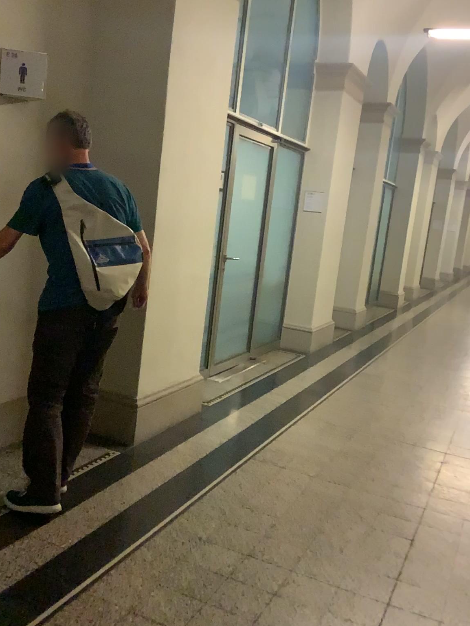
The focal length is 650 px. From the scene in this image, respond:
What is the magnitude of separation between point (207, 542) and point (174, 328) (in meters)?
1.67

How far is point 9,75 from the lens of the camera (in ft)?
10.3

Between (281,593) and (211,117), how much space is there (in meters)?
2.86

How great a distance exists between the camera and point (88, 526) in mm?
2846

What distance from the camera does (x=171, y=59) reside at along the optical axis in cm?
372

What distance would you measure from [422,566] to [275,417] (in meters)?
1.93

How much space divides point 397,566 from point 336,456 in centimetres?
123

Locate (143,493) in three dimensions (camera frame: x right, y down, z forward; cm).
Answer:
(-45, 89, 325)

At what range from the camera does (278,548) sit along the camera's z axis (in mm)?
2883

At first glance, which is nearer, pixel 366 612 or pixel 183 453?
pixel 366 612

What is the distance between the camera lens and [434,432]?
4.68 metres

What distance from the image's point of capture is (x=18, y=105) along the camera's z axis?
3.25 metres

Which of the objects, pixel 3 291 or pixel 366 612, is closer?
pixel 366 612

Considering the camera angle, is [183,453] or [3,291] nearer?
[3,291]

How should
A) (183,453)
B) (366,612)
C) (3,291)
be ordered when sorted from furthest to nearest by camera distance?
(183,453) → (3,291) → (366,612)

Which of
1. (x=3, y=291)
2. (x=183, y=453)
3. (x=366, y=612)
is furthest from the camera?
(x=183, y=453)

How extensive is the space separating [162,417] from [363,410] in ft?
5.24

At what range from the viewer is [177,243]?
13.4ft

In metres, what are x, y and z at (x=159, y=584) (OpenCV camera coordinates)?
(-0.29, 1.04, 2.51)

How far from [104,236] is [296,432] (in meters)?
2.13

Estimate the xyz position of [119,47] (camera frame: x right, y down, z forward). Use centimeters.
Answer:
(-67, -153, 370)

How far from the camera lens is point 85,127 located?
12.5 feet

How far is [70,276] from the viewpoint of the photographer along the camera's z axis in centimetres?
292
